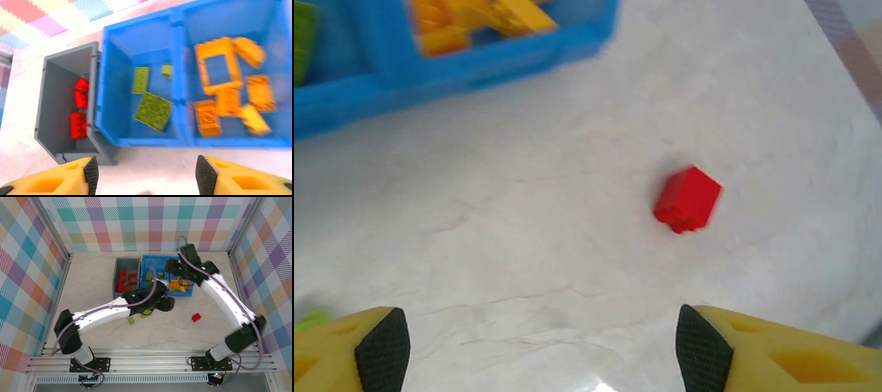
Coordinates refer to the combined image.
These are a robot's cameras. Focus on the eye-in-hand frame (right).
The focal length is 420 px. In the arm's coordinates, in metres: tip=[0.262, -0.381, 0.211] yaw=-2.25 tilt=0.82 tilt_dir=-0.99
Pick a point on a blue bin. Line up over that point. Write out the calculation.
Blue bin: pixel (418, 86)
Spot straight below the gripper: (448, 315)
Offset right in the image ≈ -0.030 m
Offset up in the image ≈ 0.131 m
Image right, in the arm's axes = (cos(yaw), sin(yaw)) = (cos(-2.25), sin(-2.25)) = (-0.628, -0.778)
Image up, in the arm's axes = (-sin(yaw), cos(yaw)) = (0.778, -0.628)
Move = offset right × image right + offset up × image up = -0.030 × (-0.628, -0.778) + 0.131 × (0.778, -0.628) = (0.121, -0.059) m
Target = tip + move = (0.262, -0.381) + (0.121, -0.059) = (0.383, -0.440) m
Length of the move = √(0.121² + (-0.059)²) = 0.135 m
Lined up already (within 0.02 m)? 0.135 ≥ 0.02, so no
